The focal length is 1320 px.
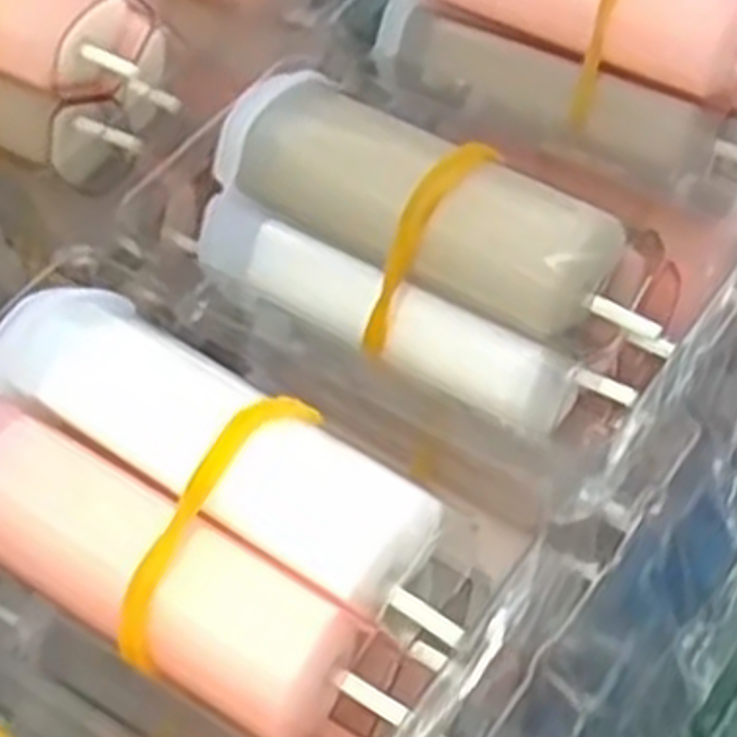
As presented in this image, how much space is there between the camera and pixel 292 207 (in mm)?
196

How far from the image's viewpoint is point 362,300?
192mm

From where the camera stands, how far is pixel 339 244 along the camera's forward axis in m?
0.193

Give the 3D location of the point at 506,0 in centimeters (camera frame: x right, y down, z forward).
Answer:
(2.3, -6.0, 21.6)

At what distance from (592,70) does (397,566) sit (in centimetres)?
9.1

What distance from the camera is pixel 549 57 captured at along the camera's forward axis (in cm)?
21.1

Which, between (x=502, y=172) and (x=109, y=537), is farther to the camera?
(x=502, y=172)

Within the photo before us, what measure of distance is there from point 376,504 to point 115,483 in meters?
0.032

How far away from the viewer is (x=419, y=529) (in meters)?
0.160

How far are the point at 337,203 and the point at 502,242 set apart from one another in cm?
2.6

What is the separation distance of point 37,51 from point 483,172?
0.081m

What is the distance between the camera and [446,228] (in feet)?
0.594

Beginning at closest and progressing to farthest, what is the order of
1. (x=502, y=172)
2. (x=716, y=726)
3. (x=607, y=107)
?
(x=502, y=172), (x=607, y=107), (x=716, y=726)

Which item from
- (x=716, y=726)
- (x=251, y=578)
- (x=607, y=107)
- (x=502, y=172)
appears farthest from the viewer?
(x=716, y=726)

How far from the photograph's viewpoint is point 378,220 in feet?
0.622

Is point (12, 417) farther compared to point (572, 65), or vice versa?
point (572, 65)

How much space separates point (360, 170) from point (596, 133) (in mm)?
41

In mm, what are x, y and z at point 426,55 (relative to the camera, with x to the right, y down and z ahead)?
(10, -53, 225)

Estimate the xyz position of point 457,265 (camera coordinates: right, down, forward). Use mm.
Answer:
(12, -14, 181)

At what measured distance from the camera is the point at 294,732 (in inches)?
6.01

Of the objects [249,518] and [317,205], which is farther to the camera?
[317,205]

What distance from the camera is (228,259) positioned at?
0.665 feet

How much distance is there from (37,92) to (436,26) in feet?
0.218
